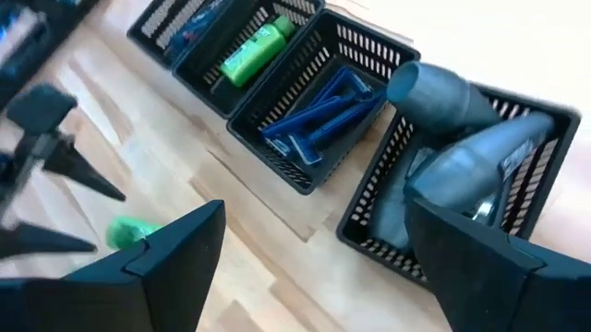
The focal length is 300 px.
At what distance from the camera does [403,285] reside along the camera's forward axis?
252 millimetres

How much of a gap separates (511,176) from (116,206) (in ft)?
1.38

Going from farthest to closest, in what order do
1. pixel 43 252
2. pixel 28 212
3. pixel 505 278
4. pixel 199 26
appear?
pixel 28 212
pixel 199 26
pixel 43 252
pixel 505 278

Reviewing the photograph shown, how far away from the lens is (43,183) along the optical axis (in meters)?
0.44

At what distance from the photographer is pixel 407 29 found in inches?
12.63

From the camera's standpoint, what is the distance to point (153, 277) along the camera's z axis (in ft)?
0.20

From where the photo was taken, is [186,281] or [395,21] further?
[395,21]

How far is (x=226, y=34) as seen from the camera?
1.179 ft

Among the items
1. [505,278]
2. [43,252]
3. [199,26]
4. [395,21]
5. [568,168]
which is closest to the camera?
[505,278]

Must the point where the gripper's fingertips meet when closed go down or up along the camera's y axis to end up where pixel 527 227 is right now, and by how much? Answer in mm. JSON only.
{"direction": "down", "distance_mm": 21}

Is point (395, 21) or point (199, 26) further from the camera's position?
point (199, 26)

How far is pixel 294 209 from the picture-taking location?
0.30 metres

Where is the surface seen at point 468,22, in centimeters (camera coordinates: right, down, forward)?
(17.5, -14.3, 30.0)

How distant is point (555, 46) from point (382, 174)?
0.646ft

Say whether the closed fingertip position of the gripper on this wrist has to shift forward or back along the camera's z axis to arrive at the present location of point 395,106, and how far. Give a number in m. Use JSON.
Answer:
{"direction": "forward", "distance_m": 0.104}

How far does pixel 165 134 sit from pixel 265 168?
6.09 inches

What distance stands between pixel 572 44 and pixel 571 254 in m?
0.18

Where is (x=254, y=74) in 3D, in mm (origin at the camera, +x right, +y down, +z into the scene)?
(-46, -107, 354)

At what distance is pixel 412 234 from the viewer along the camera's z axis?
10.3 cm

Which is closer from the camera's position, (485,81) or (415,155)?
(415,155)

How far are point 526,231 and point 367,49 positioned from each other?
201 millimetres

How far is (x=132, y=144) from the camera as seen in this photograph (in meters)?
0.40

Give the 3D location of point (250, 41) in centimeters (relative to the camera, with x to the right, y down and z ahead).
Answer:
(-5.0, -14.2, 34.7)

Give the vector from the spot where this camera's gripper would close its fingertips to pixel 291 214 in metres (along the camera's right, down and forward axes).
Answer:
(-0.013, 0.030, 0.193)

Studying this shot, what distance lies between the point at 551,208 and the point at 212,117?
0.34m

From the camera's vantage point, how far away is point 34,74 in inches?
20.94

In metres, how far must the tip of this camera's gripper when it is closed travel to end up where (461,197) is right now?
0.13
